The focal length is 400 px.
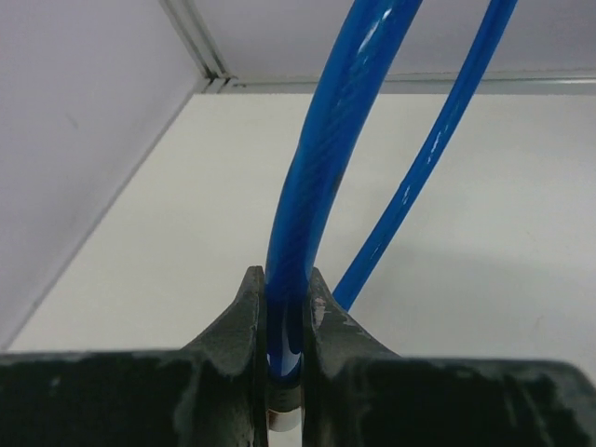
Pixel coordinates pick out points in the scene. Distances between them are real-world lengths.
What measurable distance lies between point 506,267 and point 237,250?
218mm

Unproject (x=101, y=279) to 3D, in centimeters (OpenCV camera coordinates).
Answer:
(-20.2, 5.8, 40.8)

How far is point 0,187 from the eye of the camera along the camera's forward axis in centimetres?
39.8

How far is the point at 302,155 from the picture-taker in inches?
3.62

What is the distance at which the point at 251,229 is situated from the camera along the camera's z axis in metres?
0.376

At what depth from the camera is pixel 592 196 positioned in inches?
11.13

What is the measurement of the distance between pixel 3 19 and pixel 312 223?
447 mm

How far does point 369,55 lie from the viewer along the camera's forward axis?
0.266ft

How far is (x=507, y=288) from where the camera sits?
268 millimetres

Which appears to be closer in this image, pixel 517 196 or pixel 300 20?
pixel 517 196

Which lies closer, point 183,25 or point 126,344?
point 126,344

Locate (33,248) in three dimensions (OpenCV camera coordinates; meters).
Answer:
(-0.289, 0.027, 0.434)

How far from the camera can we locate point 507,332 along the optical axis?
0.827ft

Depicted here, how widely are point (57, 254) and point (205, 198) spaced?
191 millimetres

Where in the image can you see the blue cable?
(331,140)

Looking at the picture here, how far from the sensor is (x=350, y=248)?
327 mm

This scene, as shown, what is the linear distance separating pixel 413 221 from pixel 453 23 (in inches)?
9.50

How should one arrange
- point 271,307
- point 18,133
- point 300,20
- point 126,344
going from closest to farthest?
1. point 271,307
2. point 126,344
3. point 18,133
4. point 300,20
